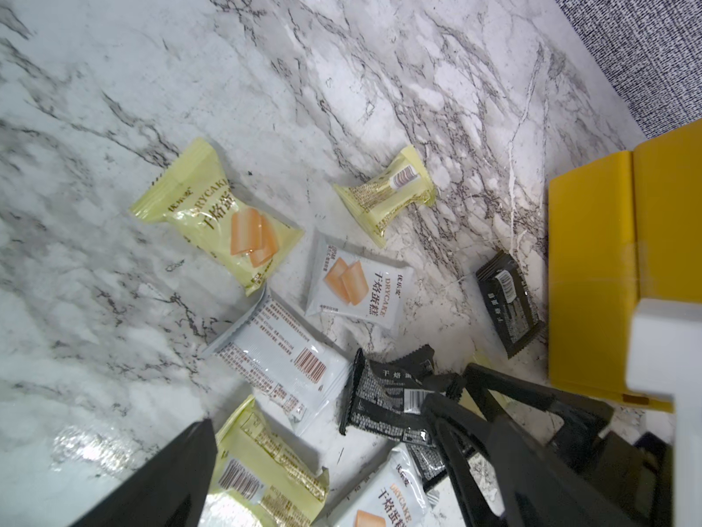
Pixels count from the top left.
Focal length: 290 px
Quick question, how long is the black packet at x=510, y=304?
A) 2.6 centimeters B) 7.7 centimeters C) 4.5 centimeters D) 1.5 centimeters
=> B) 7.7 centimeters
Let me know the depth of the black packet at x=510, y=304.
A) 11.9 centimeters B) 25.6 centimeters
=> B) 25.6 centimeters
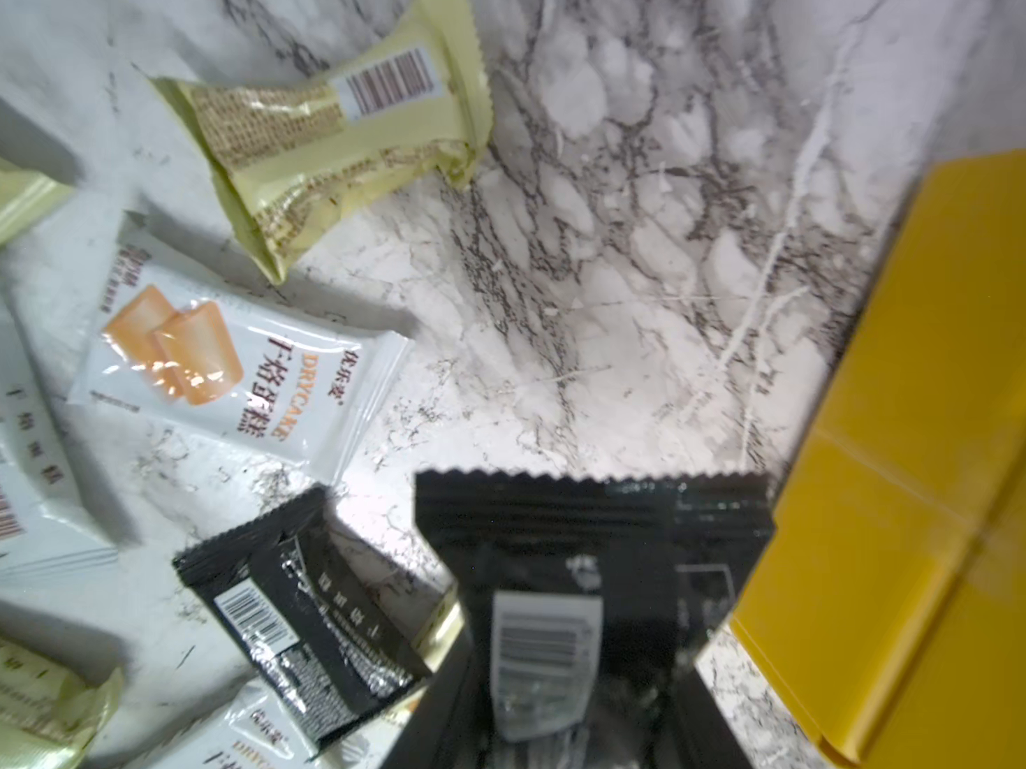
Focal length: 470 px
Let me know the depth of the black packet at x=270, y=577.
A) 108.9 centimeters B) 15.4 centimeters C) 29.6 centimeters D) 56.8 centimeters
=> B) 15.4 centimeters
